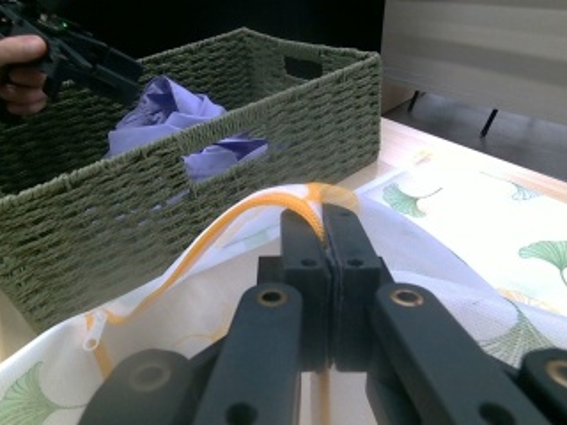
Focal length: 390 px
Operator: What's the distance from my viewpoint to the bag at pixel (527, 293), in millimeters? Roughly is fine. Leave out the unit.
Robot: 284
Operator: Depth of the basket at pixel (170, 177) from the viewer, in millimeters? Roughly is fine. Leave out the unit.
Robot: 301
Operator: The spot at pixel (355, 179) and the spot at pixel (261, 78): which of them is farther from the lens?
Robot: spot at pixel (261, 78)
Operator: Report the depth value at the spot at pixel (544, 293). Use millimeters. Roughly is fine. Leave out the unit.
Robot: 282
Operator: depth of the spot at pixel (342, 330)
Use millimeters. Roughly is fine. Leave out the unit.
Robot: 79
